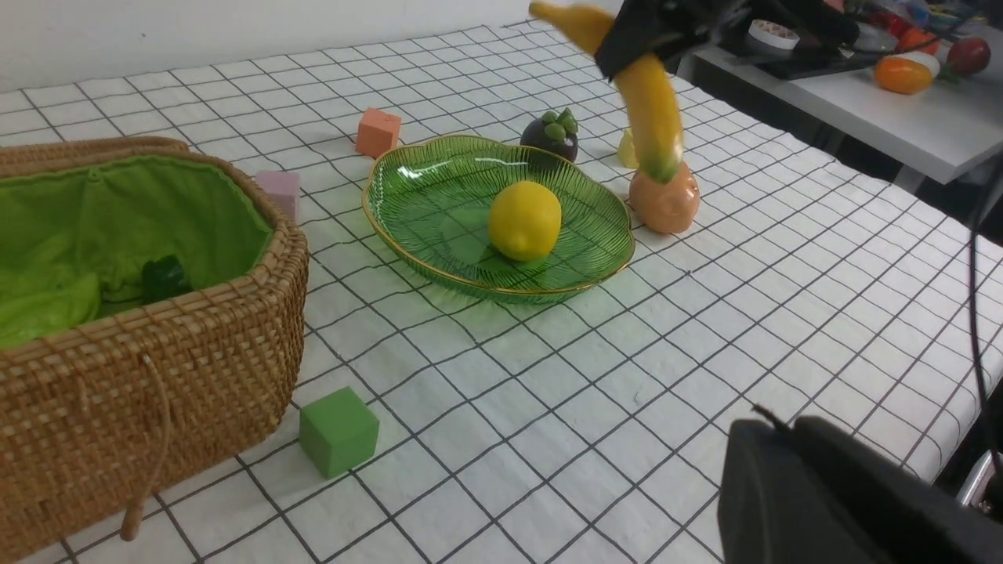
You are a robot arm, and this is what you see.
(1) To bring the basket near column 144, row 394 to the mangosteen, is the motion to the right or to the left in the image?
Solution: right
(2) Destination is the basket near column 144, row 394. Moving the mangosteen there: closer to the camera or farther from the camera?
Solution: closer
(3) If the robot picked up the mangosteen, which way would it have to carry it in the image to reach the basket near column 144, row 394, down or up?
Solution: down
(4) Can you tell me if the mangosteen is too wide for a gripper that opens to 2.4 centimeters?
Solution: yes
